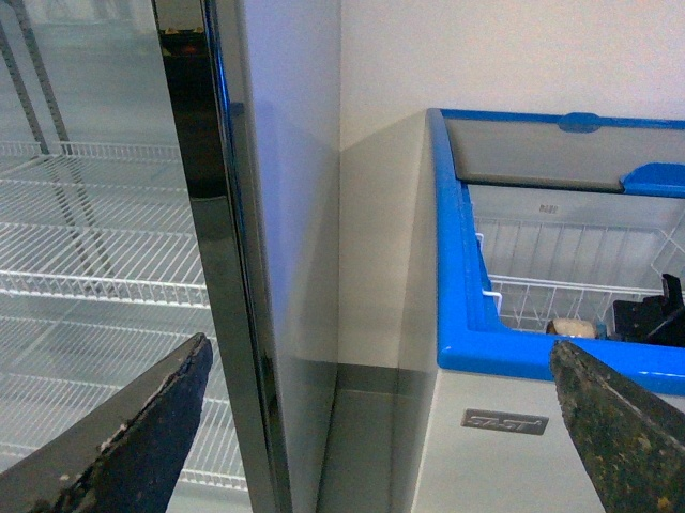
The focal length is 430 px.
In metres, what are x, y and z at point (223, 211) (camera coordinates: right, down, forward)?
(-0.084, -0.037, 0.303)

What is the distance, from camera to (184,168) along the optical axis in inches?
11.23

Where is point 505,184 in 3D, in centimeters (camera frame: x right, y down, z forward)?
(20.5, -9.8, 53.3)

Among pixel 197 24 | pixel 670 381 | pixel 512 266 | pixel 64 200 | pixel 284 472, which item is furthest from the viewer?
pixel 512 266

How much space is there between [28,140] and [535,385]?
94.1 cm

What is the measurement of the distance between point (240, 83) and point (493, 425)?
33.9 cm

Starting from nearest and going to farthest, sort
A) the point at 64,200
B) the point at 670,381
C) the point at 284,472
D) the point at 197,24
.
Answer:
the point at 197,24
the point at 670,381
the point at 284,472
the point at 64,200

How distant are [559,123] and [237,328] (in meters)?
0.656

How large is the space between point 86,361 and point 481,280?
80.8 cm

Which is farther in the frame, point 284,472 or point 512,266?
point 512,266

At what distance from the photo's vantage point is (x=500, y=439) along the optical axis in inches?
14.91

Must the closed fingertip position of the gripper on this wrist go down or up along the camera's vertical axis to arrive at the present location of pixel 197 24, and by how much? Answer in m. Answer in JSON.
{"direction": "up", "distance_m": 0.155}

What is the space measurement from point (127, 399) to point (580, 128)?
806 mm

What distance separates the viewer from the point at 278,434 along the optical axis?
1.589 ft

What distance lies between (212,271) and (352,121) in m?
0.556

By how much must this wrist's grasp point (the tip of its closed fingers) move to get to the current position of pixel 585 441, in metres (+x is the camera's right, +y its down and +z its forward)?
(0.041, 0.016, -0.015)

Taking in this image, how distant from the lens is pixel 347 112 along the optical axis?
2.613ft

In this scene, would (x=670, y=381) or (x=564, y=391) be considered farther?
(x=670, y=381)

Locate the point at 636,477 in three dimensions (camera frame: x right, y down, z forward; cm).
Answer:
(5.2, 3.8, 7.5)

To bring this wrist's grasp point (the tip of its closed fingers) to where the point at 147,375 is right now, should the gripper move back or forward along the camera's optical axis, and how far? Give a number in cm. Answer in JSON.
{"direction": "back", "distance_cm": 2.1}

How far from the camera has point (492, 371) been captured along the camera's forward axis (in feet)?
1.089

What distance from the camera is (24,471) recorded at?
60mm

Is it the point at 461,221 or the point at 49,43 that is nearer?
the point at 461,221

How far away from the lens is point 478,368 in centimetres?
33.2

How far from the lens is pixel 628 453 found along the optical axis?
0.076m

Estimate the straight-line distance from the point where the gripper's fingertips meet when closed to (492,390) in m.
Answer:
0.282

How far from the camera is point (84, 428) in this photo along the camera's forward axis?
68 millimetres
